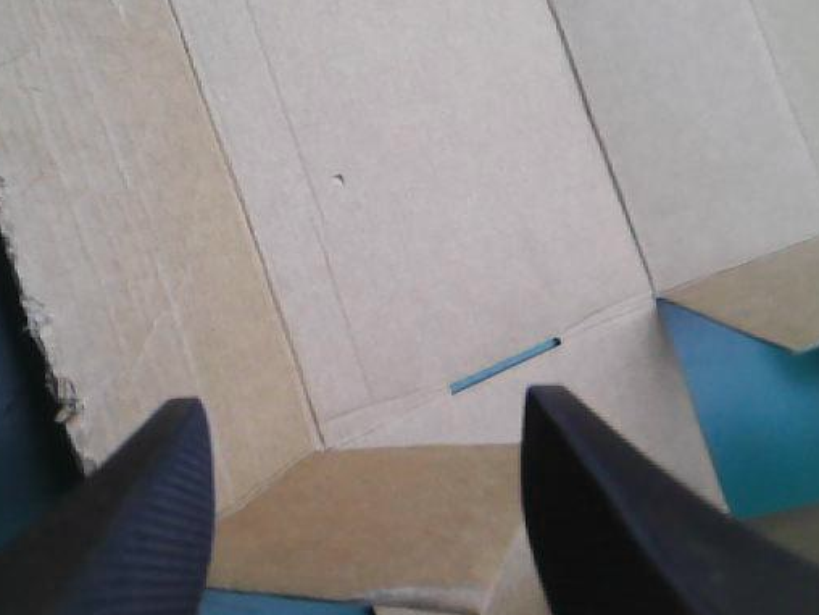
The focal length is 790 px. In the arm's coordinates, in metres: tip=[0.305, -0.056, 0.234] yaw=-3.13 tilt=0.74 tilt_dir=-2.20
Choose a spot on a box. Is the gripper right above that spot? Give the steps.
Box: pixel (379, 134)
Spot straight below the gripper: (127, 437)
Offset right in the picture ≈ 0.095 m
Offset up in the picture ≈ 0.115 m
Picture right, in the arm's axes = (cos(yaw), sin(yaw)) = (cos(-3.13), sin(-3.13)) = (-1.000, -0.012)
Picture up, in the arm's axes = (-sin(yaw), cos(yaw)) = (0.012, -1.000)
Move = offset right × picture right + offset up × picture up = 0.095 × (-1.000, -0.012) + 0.115 × (0.012, -1.000) = (-0.094, -0.116) m
Goal = tip + move = (0.305, -0.056) + (-0.094, -0.116) = (0.211, -0.172) m
Length of the move = √((-0.094)² + (-0.116)²) = 0.149 m
Lined up (within 0.02 m)? 0.149 ≥ 0.02, so no
